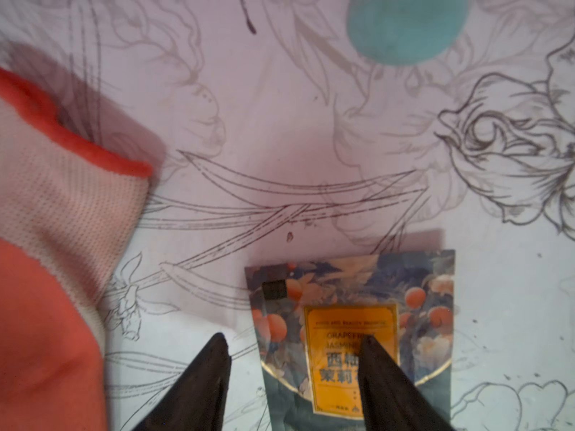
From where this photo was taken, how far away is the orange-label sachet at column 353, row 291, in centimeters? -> 9.4 centimeters
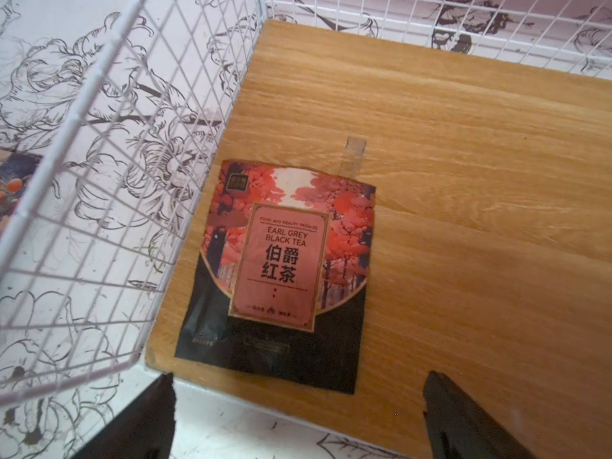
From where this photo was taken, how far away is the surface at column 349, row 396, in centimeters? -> 11.8 centimeters
